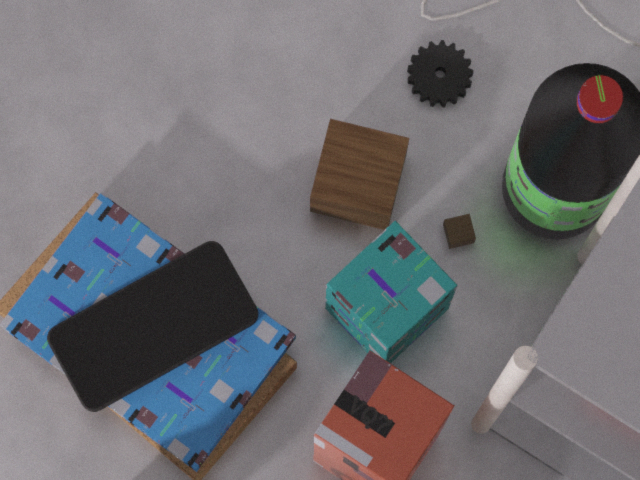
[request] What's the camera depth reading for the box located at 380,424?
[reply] ~1.73 metres.
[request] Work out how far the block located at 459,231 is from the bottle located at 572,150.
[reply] ~0.25 metres.
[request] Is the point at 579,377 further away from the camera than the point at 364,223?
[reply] No.
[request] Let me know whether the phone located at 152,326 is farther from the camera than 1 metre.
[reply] Yes.
